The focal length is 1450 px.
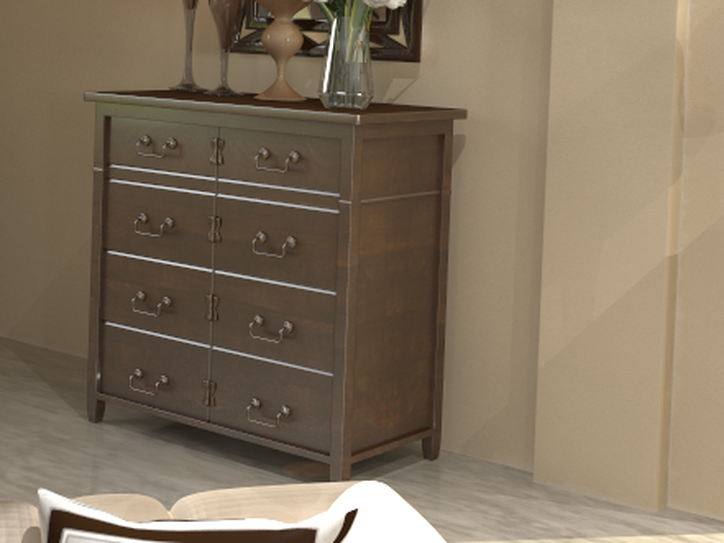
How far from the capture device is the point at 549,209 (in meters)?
3.23

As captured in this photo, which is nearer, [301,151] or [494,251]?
[301,151]

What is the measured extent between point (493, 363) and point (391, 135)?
62 centimetres

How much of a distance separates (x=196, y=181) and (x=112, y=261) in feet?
1.13

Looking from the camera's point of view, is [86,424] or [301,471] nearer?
[301,471]

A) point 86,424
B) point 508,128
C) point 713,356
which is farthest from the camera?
point 86,424

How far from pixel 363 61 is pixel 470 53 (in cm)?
35

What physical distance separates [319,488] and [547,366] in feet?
6.25

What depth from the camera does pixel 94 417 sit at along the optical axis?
11.8ft

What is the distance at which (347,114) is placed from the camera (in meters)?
3.01

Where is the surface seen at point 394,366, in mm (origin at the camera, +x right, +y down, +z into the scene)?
(70, 206, 3280)

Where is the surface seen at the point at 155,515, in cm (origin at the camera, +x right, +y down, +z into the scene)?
(-19, 22, 135)

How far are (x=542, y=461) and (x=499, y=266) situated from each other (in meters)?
0.44

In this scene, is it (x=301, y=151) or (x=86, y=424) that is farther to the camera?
(x=86, y=424)

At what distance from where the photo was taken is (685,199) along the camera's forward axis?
10.2ft

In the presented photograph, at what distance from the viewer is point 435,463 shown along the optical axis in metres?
3.43

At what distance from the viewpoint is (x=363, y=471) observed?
3336mm

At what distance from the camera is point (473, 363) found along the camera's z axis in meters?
3.46

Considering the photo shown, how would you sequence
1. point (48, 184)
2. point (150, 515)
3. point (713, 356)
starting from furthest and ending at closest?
1. point (48, 184)
2. point (713, 356)
3. point (150, 515)

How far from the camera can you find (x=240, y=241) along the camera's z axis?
3.26m

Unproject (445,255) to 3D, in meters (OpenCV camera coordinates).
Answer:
(0.19, -0.04, 3.38)

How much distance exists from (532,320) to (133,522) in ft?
7.12

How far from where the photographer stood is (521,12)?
10.7 feet
